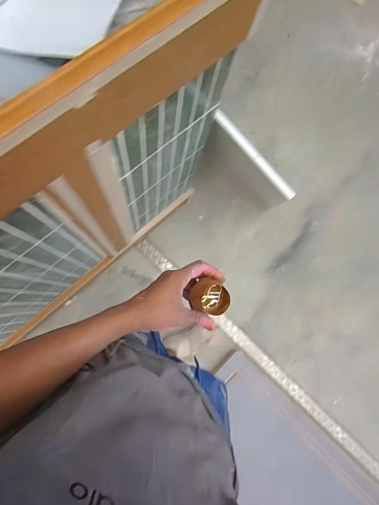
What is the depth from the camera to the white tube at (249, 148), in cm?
79.7
